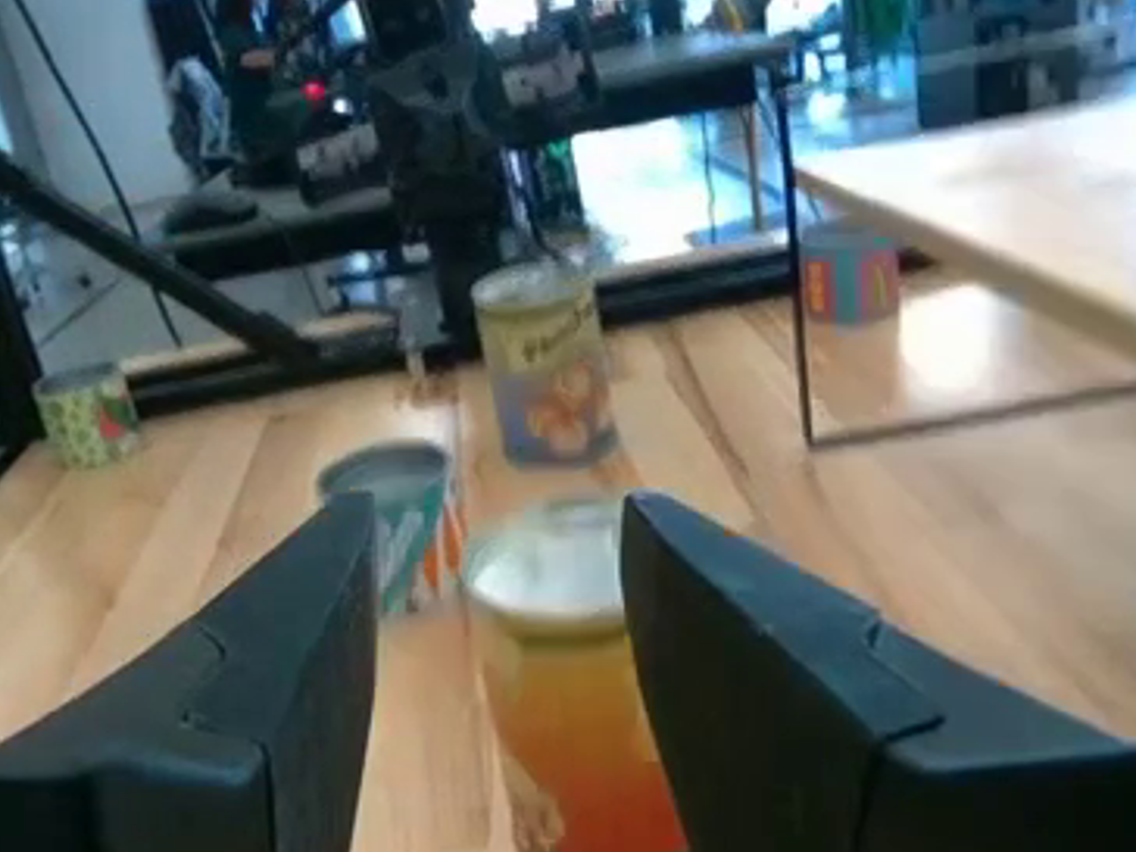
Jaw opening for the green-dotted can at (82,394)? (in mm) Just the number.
61
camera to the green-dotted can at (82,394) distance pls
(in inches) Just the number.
27.4
